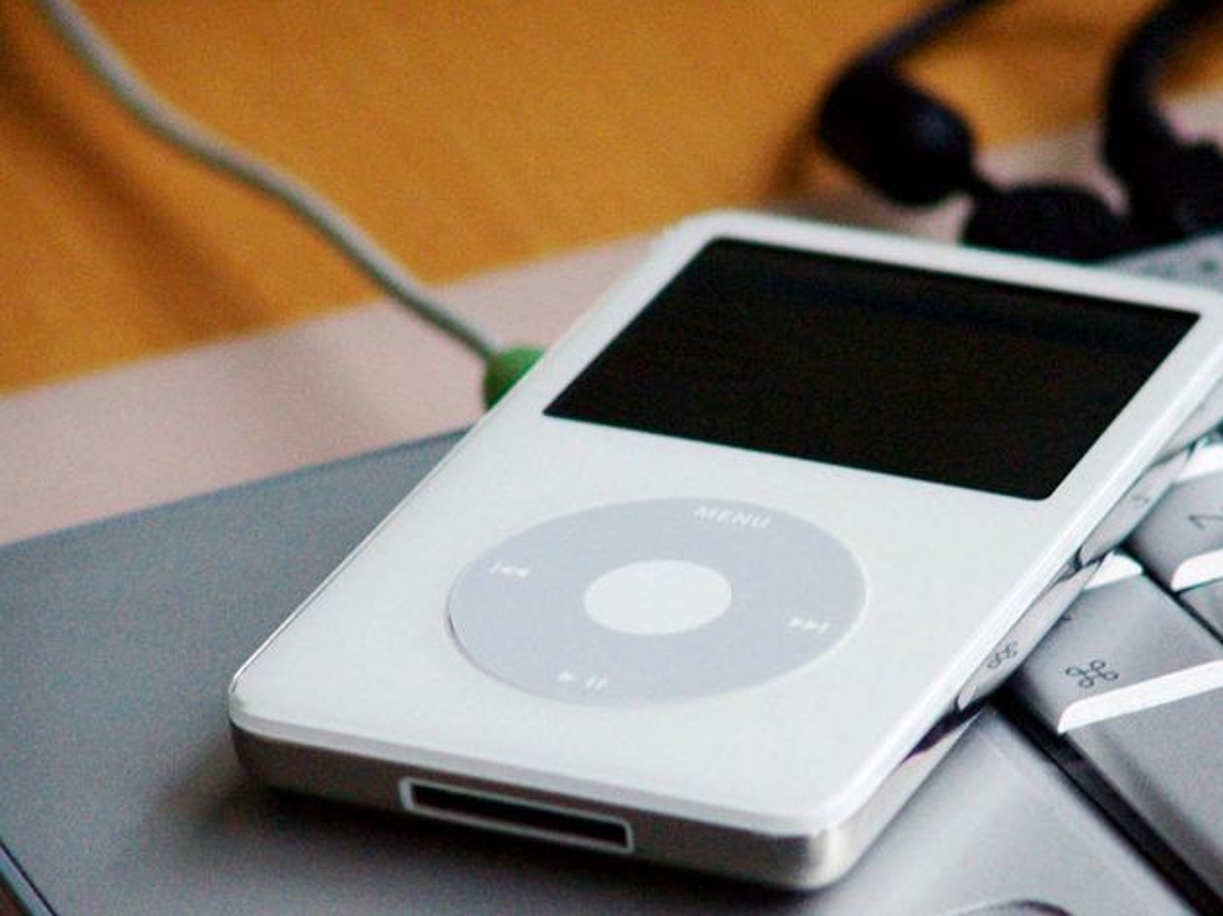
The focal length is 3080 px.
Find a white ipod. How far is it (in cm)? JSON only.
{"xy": [743, 549], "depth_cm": 29.2}
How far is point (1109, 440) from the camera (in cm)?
30.1
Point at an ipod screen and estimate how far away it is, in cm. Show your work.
Location: (877, 370)
Edges: (597, 358), (1146, 376)
Span in pixels = √((1146 - 597)² + (376 - 358)²) = 549 px
Physical span ≈ 5.6 cm
Depth = focal length · physical span / span in pixels = 3080 · 5.6 / 549 = 31.4 cm
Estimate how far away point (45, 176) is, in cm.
40.5
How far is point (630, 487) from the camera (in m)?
0.301
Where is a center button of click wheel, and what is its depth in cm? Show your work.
Location: (658, 598)
Edges: (584, 601), (730, 594)
Span in pixels = √((730 - 584)² + (601 - 594)²) = 146 px
Physical span ≈ 1.4 cm
Depth = focal length · physical span / span in pixels = 3080 · 1.4 / 146 = 29.5 cm
